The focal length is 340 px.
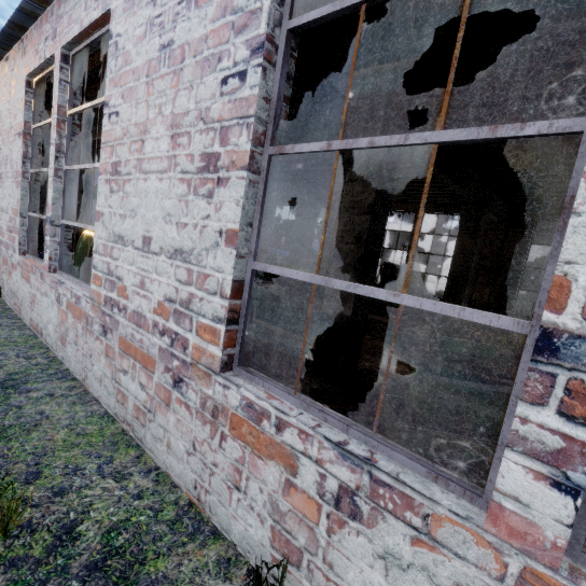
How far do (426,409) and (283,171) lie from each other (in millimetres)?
10968

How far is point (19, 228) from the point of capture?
20.8ft

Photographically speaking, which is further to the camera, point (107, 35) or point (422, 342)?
point (422, 342)

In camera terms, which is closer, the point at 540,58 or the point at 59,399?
the point at 59,399

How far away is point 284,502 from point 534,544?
4.16ft

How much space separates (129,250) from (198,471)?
2154 mm

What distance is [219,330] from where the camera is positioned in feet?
8.11

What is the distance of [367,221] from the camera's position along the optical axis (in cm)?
508

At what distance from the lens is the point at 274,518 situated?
83.1 inches

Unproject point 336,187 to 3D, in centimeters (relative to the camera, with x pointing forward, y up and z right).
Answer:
(1349, 404, 167)

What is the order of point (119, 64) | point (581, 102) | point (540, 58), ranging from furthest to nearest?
point (581, 102) > point (540, 58) > point (119, 64)

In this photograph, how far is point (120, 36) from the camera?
3.54 metres

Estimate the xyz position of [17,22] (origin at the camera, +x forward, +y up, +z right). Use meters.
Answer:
(5.67, 4.48, -4.56)

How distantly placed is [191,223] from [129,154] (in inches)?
53.0

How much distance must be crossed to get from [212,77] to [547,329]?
2606 millimetres

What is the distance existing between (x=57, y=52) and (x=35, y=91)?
1.82 metres

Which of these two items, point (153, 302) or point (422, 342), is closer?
point (153, 302)

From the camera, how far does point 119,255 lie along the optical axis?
11.6ft

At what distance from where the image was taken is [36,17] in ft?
17.9

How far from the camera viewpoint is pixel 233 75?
2.39 meters

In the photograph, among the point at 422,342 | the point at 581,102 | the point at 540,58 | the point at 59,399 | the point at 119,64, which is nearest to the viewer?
the point at 119,64

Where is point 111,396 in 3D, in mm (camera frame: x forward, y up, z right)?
(3667, -1135, -1976)

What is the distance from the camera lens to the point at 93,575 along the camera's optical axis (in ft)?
6.49
